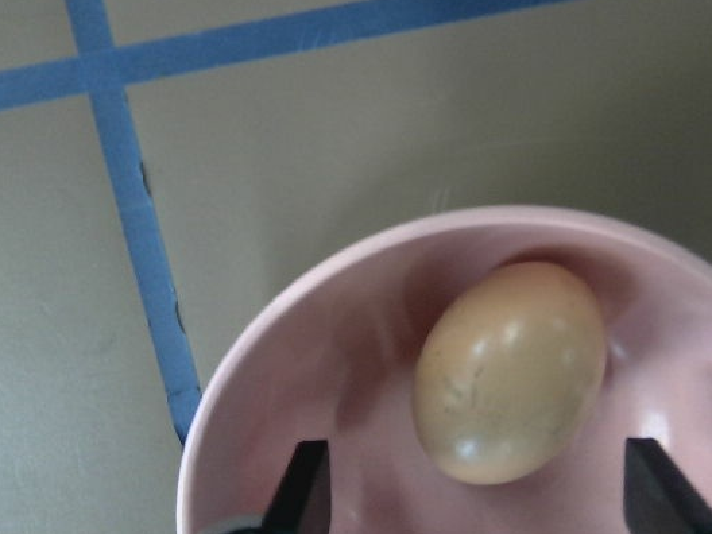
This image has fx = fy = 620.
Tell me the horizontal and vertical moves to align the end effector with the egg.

right by 0.7 cm, then up by 2.8 cm

